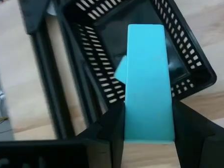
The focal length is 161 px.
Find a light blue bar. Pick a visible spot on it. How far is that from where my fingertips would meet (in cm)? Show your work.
Where the fingertips would meet: pixel (145, 108), depth ≈ 11.0 cm
Light blue bar: pixel (146, 79), depth ≈ 10.5 cm
Forward = object depth - fingertip depth = 10.5 - 11.0 = -0.5 cm
Right of the fingertips ≈ 0.0 cm
Down from the fingertips ≈ -2.0 cm
Total distance = √(forward² + right² + down²) = √((-0.5)² + 0.0² + (-2.0)²) = 2.1 cm
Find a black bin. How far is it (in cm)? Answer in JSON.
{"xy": [196, 64], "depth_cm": 17.1}
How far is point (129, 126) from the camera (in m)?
0.093
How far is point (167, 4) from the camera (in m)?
0.162
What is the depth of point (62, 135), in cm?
23.3
